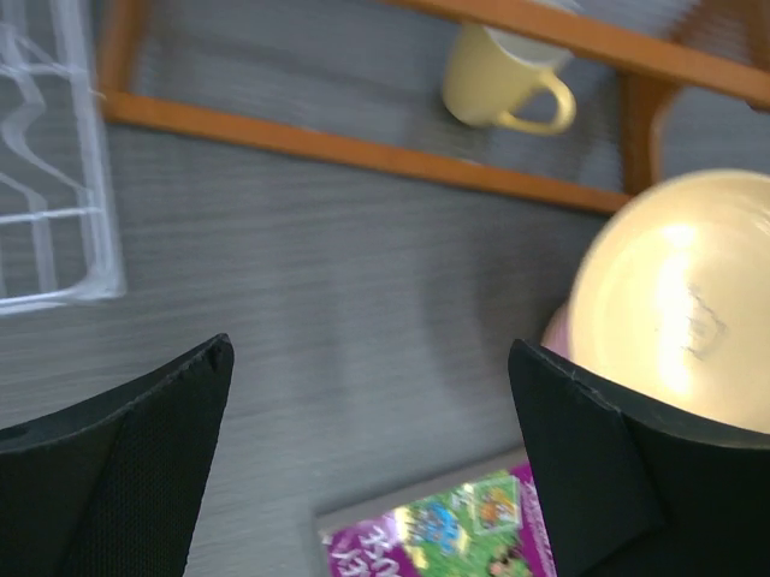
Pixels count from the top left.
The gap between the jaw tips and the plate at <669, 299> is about 0.255m.
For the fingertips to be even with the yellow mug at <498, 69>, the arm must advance 0.260m.
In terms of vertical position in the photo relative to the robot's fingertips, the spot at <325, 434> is further down.
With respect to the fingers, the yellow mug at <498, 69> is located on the right.
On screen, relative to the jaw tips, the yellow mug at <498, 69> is higher.
